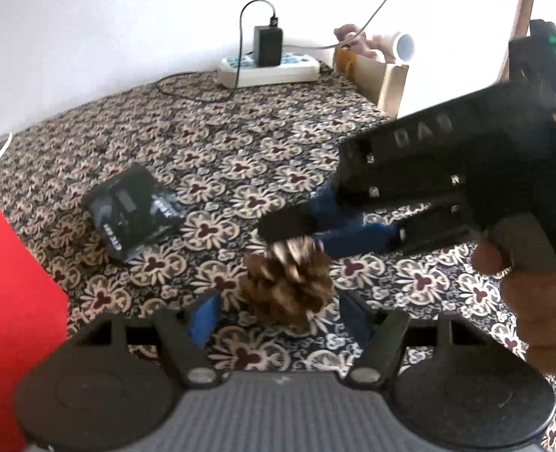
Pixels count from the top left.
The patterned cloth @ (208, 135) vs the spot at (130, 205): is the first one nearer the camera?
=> no
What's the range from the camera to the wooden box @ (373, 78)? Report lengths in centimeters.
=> It's 39.2 cm away.
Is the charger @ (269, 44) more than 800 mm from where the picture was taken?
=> no
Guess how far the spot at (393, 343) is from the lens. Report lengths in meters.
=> 0.073 m.
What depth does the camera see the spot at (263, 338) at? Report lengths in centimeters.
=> Somewhere near 15.0 cm.
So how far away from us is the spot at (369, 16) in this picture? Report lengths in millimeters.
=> The spot at (369, 16) sits about 472 mm away.
